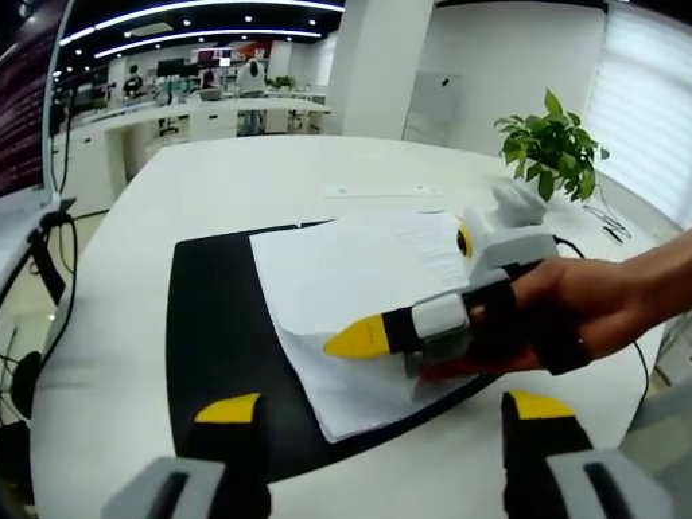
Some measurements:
The front-to-back separation from point [564, 418] back to point [166, 131] is 173 in.
Of point [286, 477] and the potted plant at [552, 148], the one in front from the camera's view is point [286, 477].
From where the picture was taken, point [142, 245] is about 13 in away.
The camera's distance to point [396, 264] comes out to 14 in.
